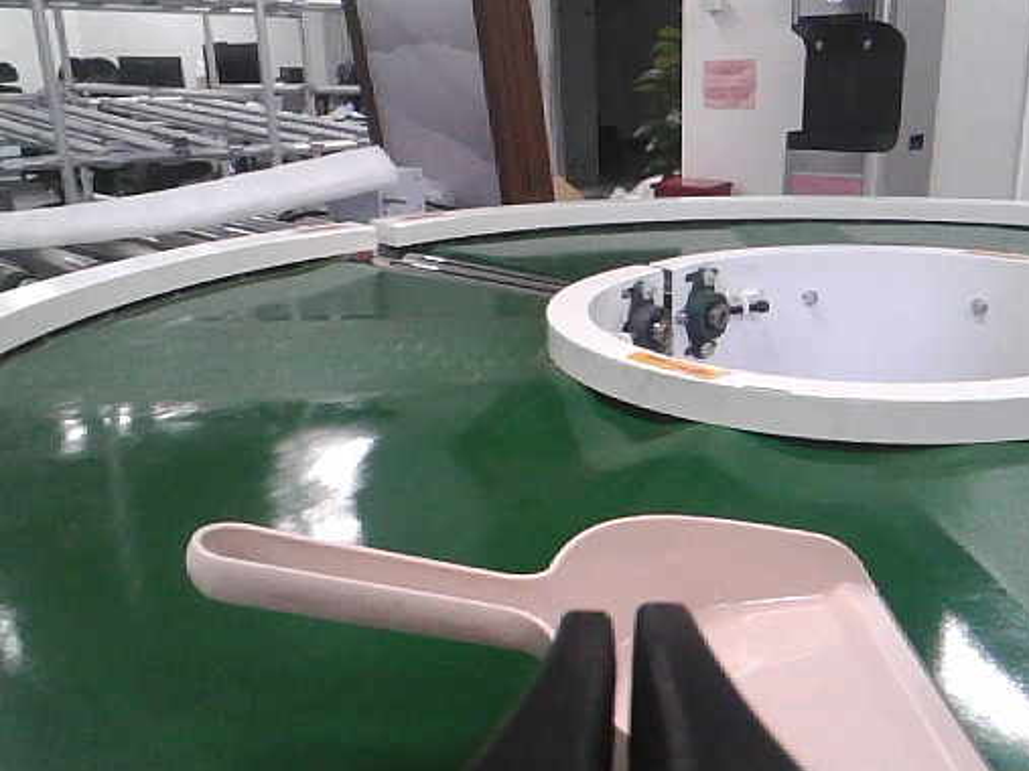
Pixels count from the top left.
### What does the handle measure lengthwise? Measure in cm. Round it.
12 cm

